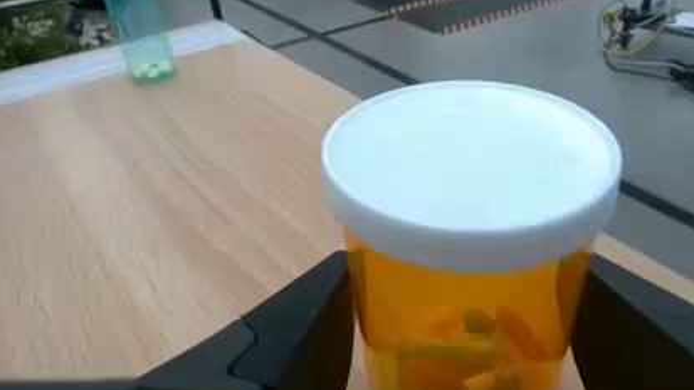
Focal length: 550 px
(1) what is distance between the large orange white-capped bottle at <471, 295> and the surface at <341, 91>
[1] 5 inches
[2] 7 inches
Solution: 2
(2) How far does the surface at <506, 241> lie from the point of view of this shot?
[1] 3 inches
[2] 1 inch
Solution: 1
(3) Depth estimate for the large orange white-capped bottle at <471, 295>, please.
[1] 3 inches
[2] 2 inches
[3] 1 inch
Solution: 1
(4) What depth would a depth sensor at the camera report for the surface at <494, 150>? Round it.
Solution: 3 inches
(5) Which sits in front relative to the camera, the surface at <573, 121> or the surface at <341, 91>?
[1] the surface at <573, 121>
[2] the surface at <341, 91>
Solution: 1
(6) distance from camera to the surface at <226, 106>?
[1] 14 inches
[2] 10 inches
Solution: 2
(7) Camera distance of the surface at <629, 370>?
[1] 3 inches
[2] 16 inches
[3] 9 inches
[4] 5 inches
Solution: 1
